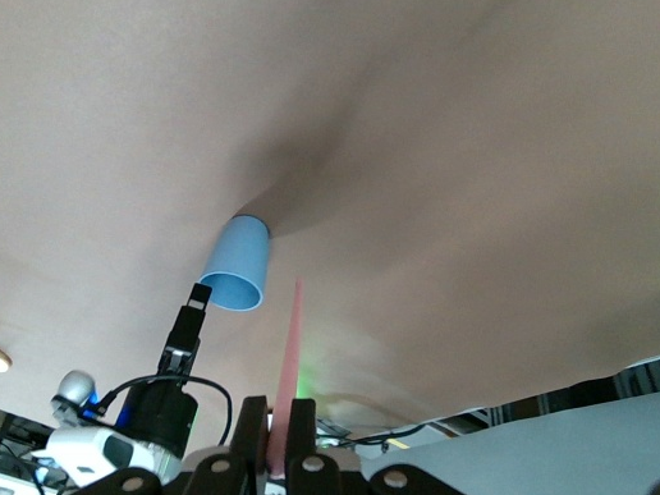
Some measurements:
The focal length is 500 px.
### How far away from the viewer does the chopstick sit, in millimetres? Leave out the unit.
216

### Distance of the surface at 214,377 from the lens, in millimetres? Leave out the unit.
1012

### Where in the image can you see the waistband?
waistband not visible

### what depth is the surface at 257,0 at
Answer in millimetres. Leave out the unit.
419

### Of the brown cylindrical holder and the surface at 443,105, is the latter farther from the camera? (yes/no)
not found

